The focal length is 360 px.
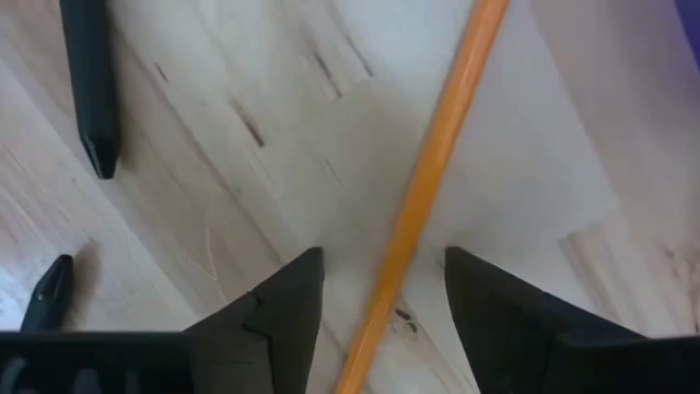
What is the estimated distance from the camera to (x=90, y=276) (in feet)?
0.332

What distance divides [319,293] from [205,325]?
38mm

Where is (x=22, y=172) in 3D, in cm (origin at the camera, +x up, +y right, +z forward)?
(0.7, -8.8, 9.4)

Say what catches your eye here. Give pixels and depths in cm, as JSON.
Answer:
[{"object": "orange pencil", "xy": [421, 208], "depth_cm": 9.2}]

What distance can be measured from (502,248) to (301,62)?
0.072m

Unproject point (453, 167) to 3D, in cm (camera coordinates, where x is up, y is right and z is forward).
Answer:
(0.8, 2.6, 9.2)

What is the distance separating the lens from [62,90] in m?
0.089

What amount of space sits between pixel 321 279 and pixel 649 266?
0.091 meters

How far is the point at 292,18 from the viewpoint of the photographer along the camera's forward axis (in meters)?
0.084

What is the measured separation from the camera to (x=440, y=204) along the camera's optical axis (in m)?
0.095

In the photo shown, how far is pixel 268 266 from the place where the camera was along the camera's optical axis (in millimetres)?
100

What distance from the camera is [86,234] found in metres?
0.098

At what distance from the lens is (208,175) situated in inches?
3.69

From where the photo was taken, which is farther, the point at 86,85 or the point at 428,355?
the point at 428,355

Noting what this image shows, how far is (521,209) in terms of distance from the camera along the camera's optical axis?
0.311 ft

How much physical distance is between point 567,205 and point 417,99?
0.049 meters
